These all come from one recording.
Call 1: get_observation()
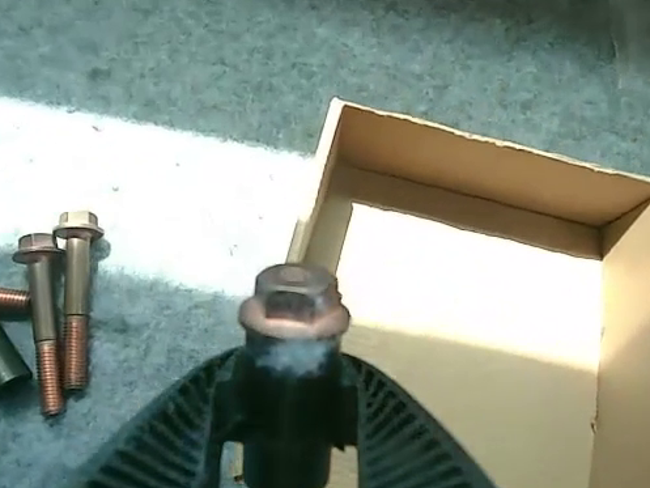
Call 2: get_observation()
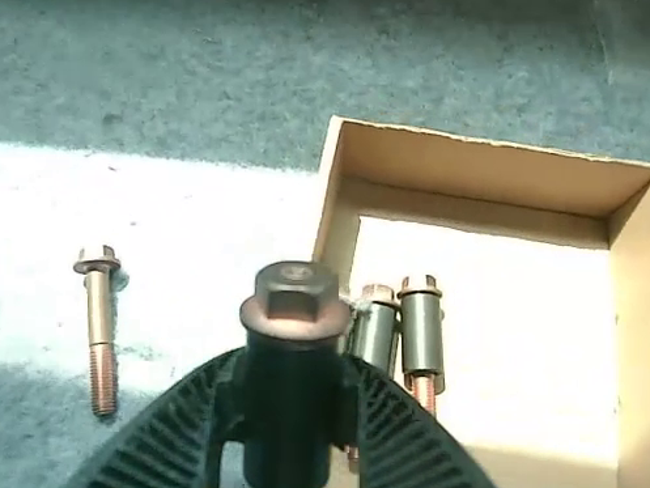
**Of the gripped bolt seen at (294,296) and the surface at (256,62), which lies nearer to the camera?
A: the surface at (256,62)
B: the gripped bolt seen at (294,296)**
B

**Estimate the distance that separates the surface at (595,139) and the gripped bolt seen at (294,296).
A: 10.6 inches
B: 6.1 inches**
A

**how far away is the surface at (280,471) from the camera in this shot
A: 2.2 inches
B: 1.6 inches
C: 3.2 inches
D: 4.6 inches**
D

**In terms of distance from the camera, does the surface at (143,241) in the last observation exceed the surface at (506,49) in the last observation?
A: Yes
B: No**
B

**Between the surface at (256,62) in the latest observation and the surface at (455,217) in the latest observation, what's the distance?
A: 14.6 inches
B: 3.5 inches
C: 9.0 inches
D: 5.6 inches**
D

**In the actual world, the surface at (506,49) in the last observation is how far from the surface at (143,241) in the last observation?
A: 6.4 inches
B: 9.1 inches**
B

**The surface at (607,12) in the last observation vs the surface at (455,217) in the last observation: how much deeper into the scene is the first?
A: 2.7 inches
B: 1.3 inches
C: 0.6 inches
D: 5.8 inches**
A

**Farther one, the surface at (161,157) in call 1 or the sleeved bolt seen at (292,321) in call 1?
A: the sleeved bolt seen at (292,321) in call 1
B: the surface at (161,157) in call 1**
B

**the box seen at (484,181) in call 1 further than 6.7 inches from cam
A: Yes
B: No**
A

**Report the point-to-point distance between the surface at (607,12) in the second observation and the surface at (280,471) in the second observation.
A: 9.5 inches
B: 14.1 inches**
B

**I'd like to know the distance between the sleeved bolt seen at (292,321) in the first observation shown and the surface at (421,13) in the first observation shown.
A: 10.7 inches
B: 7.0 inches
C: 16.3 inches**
A

